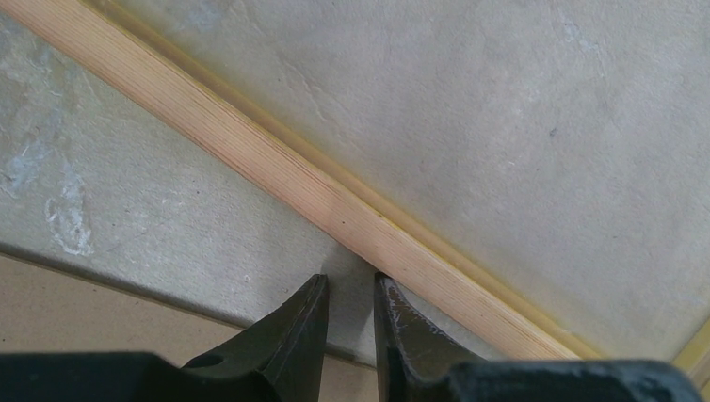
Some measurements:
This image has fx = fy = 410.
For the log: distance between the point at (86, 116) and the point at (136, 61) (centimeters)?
2.8 centimeters.
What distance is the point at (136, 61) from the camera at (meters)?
0.127 meters.
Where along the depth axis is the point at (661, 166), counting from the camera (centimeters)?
15.4 centimeters.
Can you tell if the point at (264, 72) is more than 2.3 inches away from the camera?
Yep.
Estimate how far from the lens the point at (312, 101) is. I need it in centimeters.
14.1 centimeters.
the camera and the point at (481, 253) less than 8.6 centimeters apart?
Nope.
